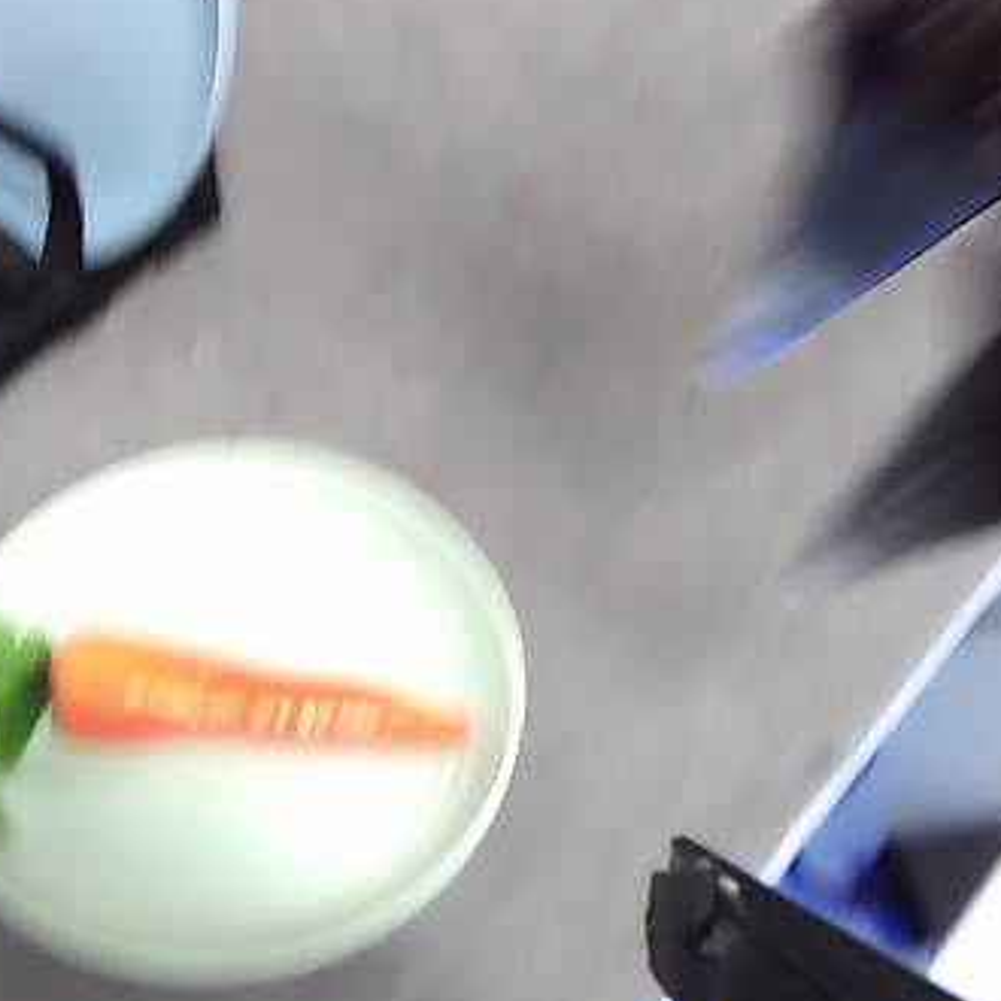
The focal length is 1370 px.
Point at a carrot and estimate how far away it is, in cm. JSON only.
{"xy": [122, 687], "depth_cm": 45.8}
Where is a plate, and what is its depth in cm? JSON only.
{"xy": [189, 859], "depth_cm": 45.4}
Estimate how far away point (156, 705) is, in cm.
45.9
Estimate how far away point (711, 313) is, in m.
0.578
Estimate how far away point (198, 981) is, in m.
0.432
